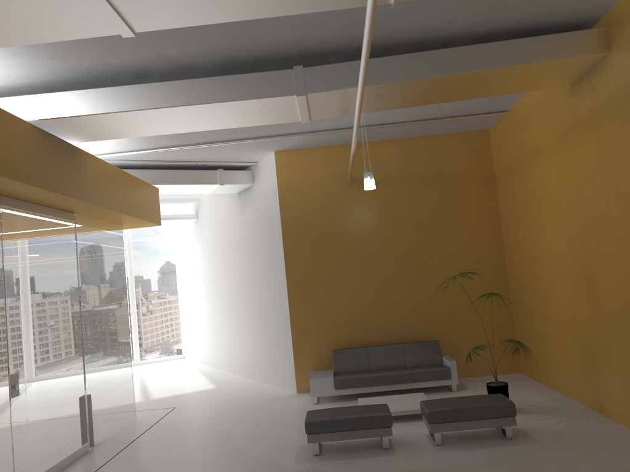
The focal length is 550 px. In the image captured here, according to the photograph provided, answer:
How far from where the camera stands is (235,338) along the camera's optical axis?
12744 mm

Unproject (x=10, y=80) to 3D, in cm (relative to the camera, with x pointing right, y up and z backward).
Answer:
(-332, 170, -594)

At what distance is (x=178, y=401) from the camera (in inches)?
406

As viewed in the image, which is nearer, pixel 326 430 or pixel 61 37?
pixel 61 37

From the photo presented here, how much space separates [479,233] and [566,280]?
2.72 m

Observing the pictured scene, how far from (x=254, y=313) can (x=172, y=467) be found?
5.32 m

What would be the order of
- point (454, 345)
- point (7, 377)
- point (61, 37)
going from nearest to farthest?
point (61, 37) → point (7, 377) → point (454, 345)

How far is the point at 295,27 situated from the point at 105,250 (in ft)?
16.6

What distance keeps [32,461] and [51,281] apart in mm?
2119

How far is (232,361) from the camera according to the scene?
13013mm

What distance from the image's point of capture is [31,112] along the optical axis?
597 cm

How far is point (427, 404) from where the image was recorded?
6510mm

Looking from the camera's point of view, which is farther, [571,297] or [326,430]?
[571,297]

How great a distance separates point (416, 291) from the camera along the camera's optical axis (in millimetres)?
9991

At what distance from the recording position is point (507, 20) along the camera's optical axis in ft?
18.6

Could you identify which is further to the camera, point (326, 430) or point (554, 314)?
point (554, 314)

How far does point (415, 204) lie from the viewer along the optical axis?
10118mm

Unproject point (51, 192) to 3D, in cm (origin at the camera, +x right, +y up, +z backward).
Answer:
(-297, 49, -616)

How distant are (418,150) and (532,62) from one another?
4.41 m

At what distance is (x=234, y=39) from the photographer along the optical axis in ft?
18.0

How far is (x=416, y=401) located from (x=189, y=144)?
5.49 meters

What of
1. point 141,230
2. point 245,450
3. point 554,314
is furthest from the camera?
point 141,230

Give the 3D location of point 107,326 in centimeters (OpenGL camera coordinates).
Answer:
(-320, -140, -844)
